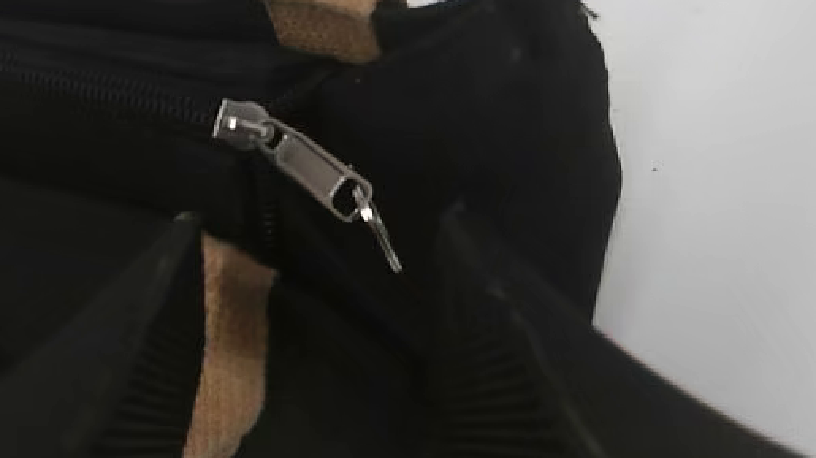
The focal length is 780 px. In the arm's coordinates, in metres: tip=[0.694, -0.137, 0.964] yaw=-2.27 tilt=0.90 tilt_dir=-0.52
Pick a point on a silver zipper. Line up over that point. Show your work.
Silver zipper: pixel (289, 156)
Spot straight below the gripper: (421, 403)
Gap right in the picture ≈ -0.006 m
Gap up in the picture ≈ 0.023 m
Picture right, in the arm's axes = (cos(yaw), sin(yaw)) = (cos(-2.27), sin(-2.27)) = (-0.644, -0.765)
Picture up, in the arm's axes = (-sin(yaw), cos(yaw)) = (0.765, -0.644)
Move = gap right * picture right + gap up * picture up = -0.006 * (-0.644, -0.765) + 0.023 * (0.765, -0.644) = (0.021, -0.010) m
Goal = tip + move = (0.694, -0.137) + (0.021, -0.010) = (0.715, -0.147) m
Length of the move = sqrt(0.021^2 + (-0.010)^2) = 0.023 m
Lined up already (within 0.02 m)? 0.023 >= 0.02, so no
